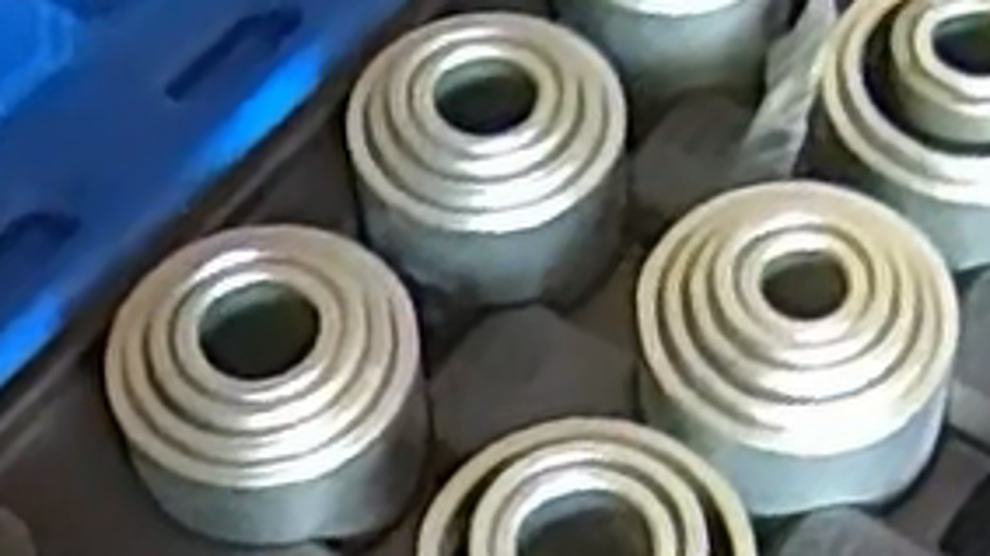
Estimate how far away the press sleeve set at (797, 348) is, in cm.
53.1
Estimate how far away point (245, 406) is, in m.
0.505
